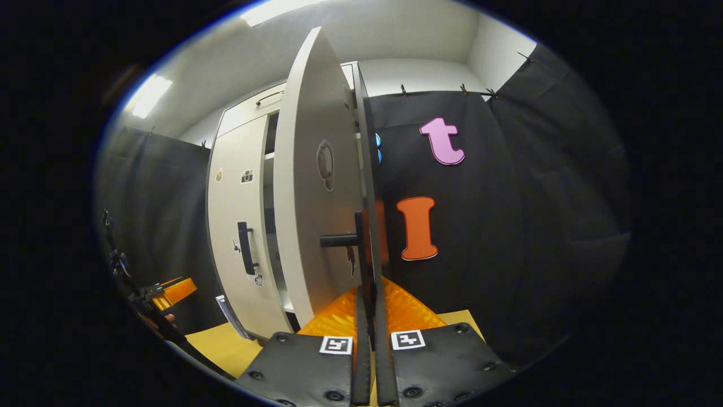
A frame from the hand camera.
Q1. Let me know the depth of point (253, 135). In millimeters, please. A rough figure will do. Format: JSON
A1. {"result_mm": 307}

Q2. For point (248, 106) and point (300, 217), whose distance to the camera is larger? Format: JSON
A2. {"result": "point (248, 106)"}

Q3. For this image, determine the depth of point (235, 262). In millimeters, please. A rough figure will do. Format: JSON
A3. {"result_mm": 306}

Q4. Compute the depth of point (260, 122) in camera coordinates. In millimeters, please. A rough figure will do. Format: JSON
A4. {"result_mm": 307}

Q5. How far away does point (419, 238) sit from the point where this was shot in millimeters? A rough figure will do. Format: JSON
A5. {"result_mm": 557}

Q6. depth from camera for point (400, 306)
In millimeters, please. A rough figure will do. Format: JSON
A6. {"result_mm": 90}

